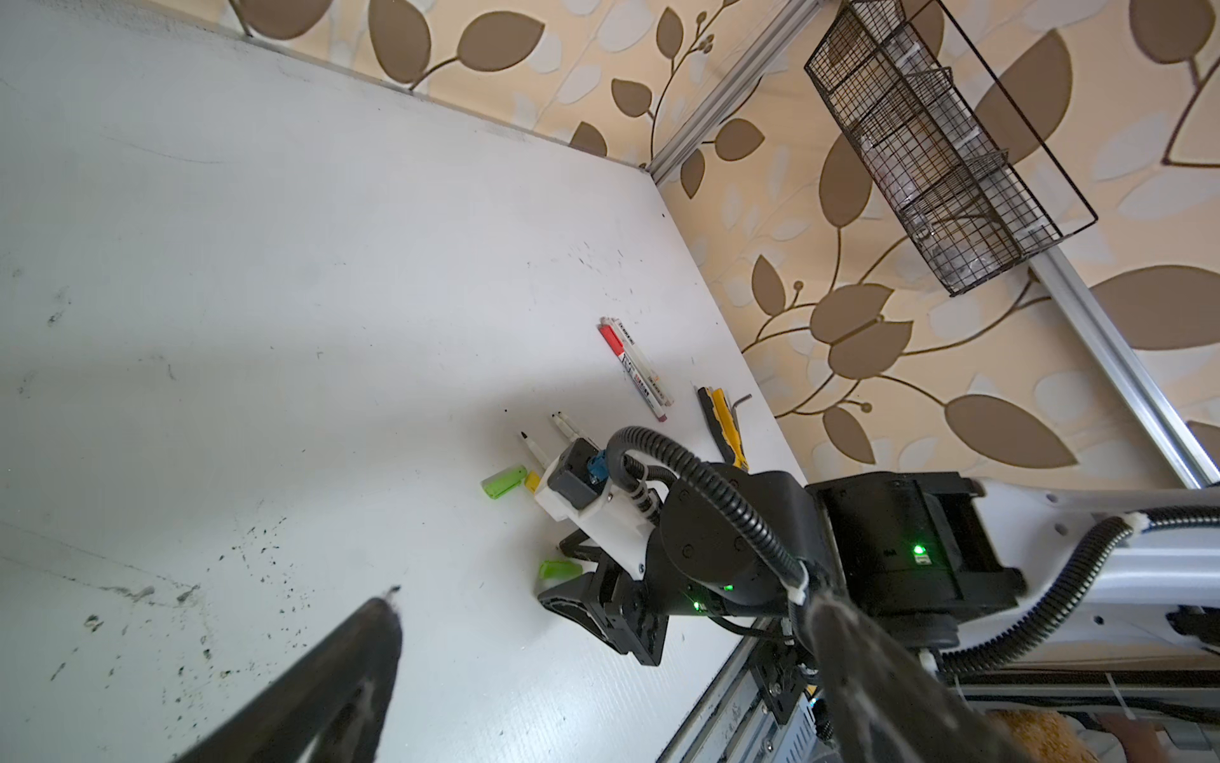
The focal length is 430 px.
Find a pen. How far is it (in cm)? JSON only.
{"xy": [607, 332], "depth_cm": 55.2}
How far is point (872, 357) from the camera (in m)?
0.717
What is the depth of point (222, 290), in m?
0.303
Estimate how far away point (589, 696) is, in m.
0.350
